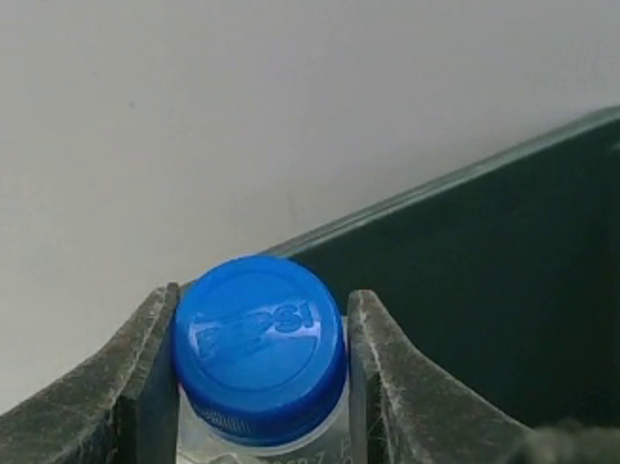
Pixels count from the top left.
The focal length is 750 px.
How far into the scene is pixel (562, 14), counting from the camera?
33.4 cm.
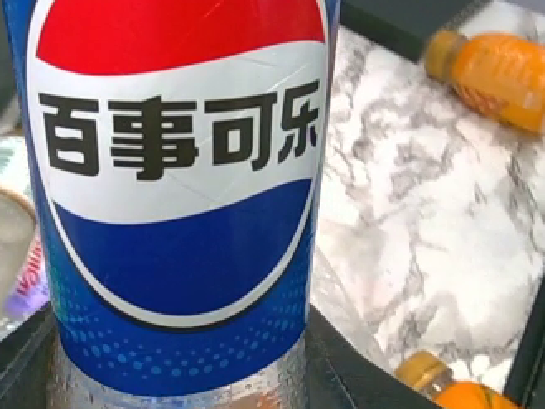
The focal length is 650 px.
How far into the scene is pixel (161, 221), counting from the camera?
8.7 cm.
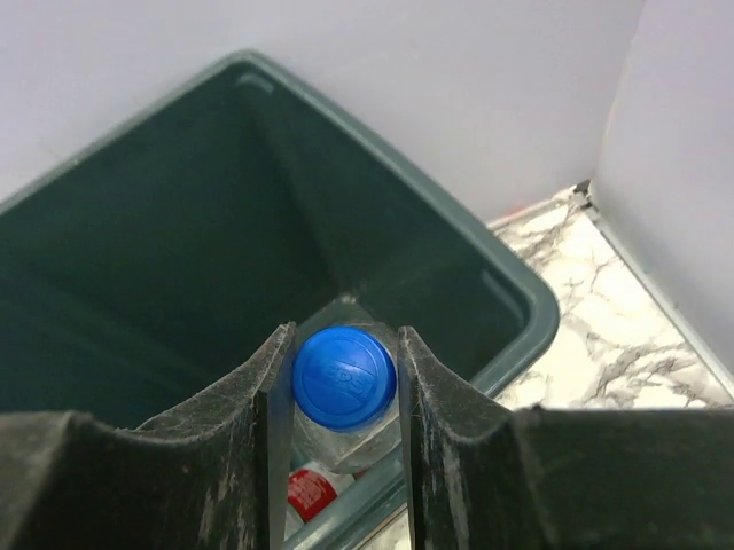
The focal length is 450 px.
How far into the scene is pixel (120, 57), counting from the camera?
32.3 cm.
